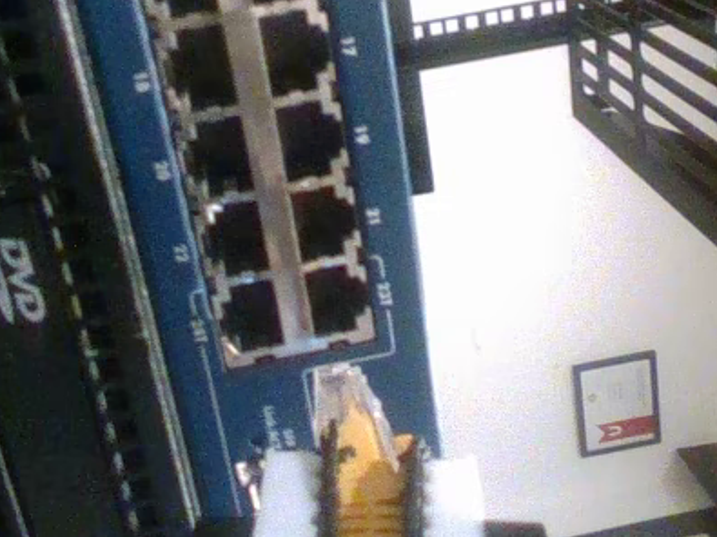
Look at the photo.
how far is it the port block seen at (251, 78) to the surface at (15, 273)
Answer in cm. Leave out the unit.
4.4
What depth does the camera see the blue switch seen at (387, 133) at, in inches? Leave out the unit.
6.7
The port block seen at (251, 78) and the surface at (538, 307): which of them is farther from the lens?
surface at (538, 307)
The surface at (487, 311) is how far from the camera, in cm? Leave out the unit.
301.6
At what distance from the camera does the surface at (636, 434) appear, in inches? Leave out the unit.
132.6
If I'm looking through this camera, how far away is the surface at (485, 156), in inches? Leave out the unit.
111.0
